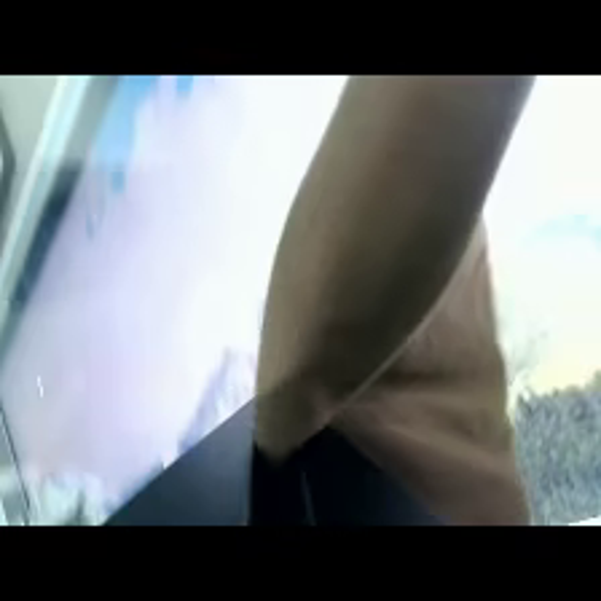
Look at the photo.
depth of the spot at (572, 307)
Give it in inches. 13.7 in
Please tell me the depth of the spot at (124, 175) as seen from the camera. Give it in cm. 74.9 cm
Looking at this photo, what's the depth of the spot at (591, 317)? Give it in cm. 33.9 cm
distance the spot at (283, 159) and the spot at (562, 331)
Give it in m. 0.274 m
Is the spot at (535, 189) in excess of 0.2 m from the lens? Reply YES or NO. YES
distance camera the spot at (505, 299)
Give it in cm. 37.7 cm
